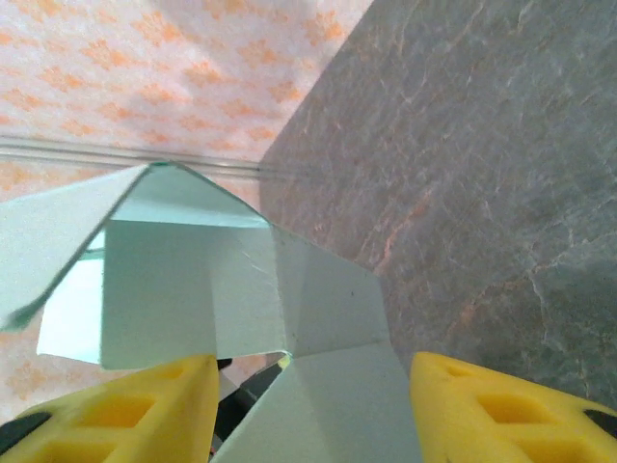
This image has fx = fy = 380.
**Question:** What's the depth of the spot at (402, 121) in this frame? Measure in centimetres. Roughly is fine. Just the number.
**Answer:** 36

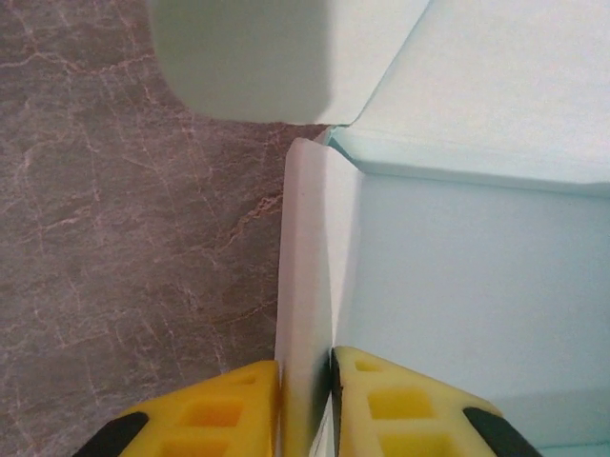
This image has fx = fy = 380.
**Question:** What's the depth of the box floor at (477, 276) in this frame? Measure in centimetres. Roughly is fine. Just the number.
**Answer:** 13

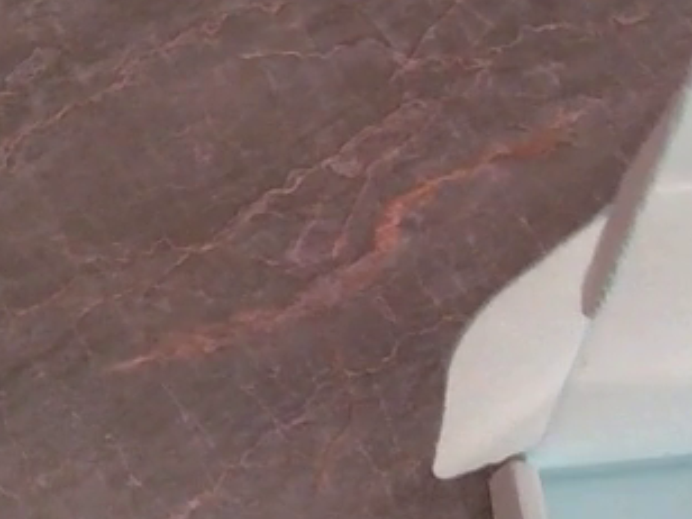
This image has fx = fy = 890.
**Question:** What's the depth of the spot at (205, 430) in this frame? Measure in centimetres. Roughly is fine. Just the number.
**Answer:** 27

